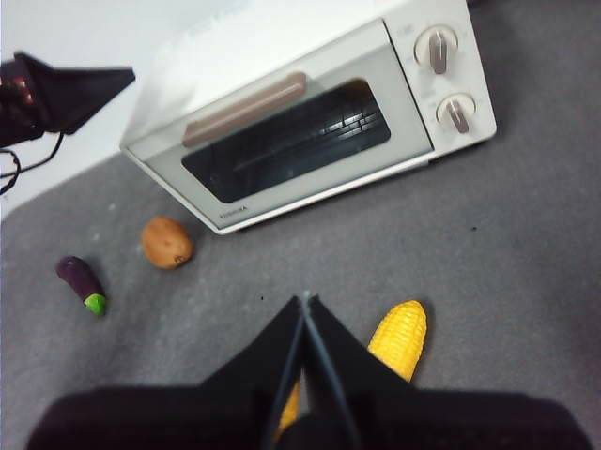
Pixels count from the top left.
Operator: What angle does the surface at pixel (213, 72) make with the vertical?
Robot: 89 degrees.
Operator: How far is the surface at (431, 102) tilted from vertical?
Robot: 1 degree.
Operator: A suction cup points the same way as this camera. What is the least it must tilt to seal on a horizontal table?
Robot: 47 degrees.
